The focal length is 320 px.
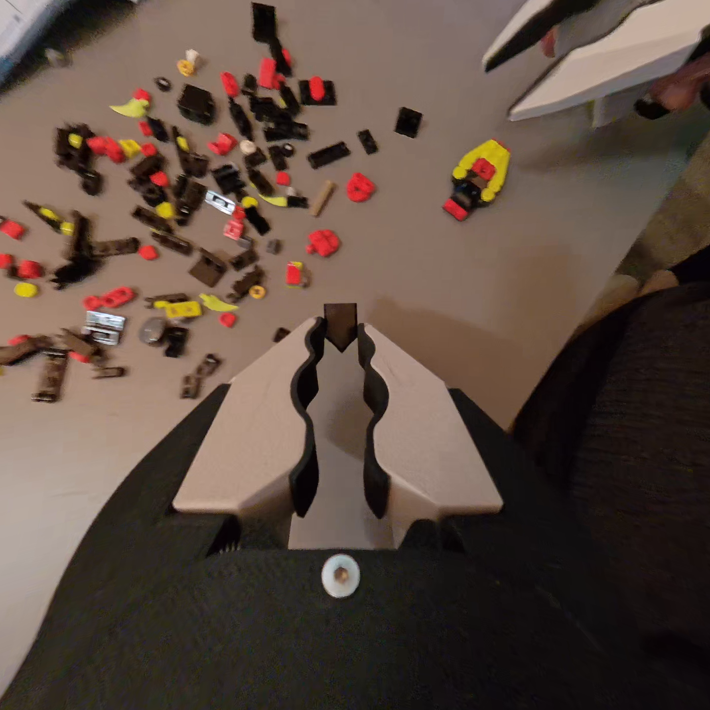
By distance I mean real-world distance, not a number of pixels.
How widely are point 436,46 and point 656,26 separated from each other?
161mm

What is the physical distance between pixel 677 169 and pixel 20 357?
0.47m

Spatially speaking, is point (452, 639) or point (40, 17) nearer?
point (452, 639)

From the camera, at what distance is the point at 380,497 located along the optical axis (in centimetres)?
7.5

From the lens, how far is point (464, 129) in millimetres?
238

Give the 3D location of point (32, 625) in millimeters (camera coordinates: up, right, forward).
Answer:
(-133, -159, 152)

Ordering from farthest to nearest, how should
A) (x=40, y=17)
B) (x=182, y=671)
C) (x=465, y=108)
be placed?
1. (x=465, y=108)
2. (x=40, y=17)
3. (x=182, y=671)

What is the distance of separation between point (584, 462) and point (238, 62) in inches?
13.16

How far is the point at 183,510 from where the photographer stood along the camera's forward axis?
0.204 feet

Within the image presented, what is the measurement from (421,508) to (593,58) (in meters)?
0.19

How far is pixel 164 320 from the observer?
181 mm

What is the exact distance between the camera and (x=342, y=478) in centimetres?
19.0

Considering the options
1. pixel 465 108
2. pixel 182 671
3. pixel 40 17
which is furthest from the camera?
pixel 465 108

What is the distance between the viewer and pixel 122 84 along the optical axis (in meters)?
0.20

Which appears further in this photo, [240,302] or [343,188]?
[343,188]

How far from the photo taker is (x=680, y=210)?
47.31 inches

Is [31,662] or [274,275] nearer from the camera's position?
[31,662]

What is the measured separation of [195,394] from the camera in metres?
0.18

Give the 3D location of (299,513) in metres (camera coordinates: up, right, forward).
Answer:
(-0.037, -0.013, 0.074)

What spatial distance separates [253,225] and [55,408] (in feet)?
0.49

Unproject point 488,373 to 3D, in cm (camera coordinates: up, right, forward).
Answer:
(-1.2, 8.9, 21.7)

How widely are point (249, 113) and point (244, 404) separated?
0.703 feet

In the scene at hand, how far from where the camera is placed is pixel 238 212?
19.7 cm
